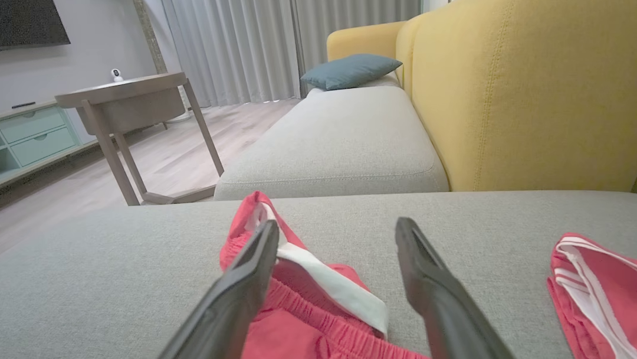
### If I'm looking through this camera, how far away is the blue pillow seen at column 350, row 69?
1692 millimetres

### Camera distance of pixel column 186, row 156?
2167 millimetres

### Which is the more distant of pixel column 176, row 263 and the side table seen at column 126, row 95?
The side table seen at column 126, row 95

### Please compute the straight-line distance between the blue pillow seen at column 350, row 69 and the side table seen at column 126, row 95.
1116 millimetres

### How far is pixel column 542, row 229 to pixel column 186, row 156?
2223 millimetres

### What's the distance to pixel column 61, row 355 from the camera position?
260 millimetres

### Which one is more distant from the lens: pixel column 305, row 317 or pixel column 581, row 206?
Pixel column 581, row 206

